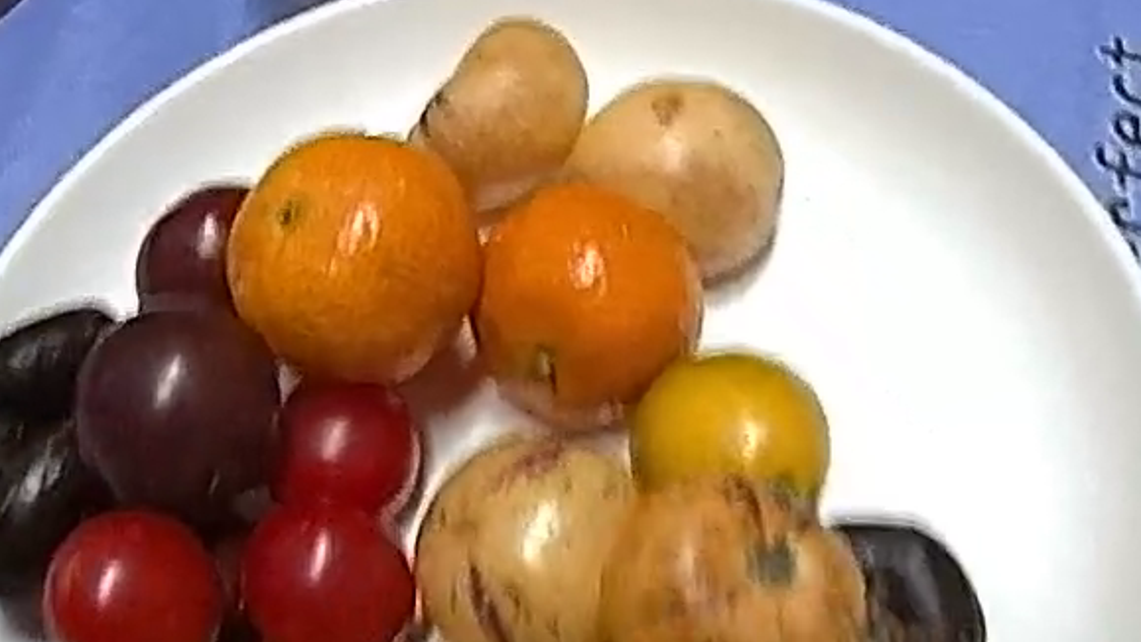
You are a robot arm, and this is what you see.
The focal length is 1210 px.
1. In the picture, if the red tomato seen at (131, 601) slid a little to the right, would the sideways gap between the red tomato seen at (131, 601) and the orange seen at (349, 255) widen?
no
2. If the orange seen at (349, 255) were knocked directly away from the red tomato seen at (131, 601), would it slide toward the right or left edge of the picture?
right
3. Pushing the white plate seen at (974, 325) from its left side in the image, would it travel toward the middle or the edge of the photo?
the edge
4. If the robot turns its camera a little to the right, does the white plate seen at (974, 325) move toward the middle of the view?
yes
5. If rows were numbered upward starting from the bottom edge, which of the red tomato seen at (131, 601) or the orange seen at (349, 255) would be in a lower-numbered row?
the red tomato
